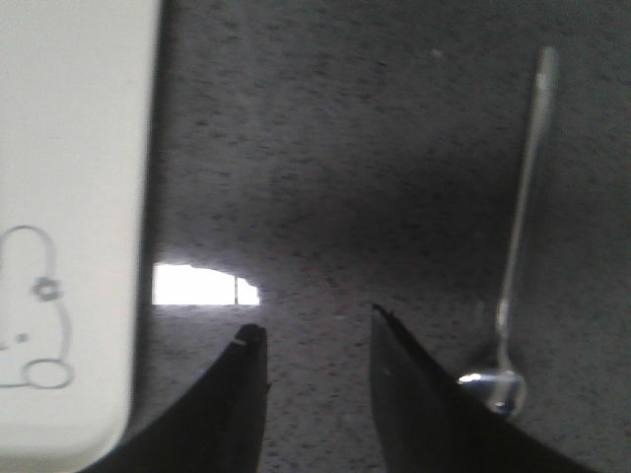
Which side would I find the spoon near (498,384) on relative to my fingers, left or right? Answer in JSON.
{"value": "right"}
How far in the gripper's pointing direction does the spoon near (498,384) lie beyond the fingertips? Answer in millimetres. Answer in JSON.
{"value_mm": 91}
